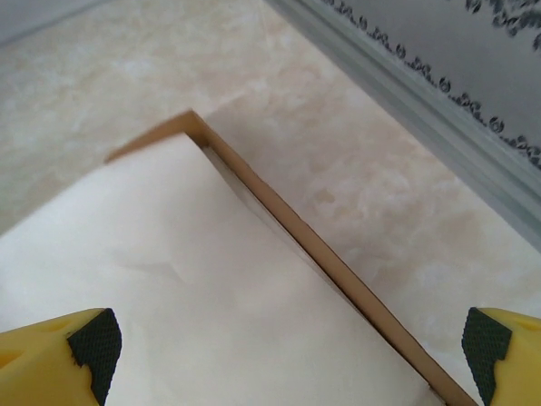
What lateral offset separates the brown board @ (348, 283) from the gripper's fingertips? Approximately 3.1 centimeters to the right.
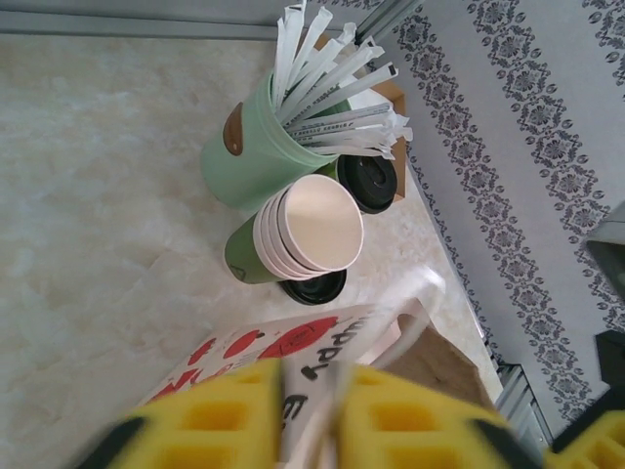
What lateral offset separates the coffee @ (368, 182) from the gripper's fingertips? Approximately 6.8 centimeters to the right.
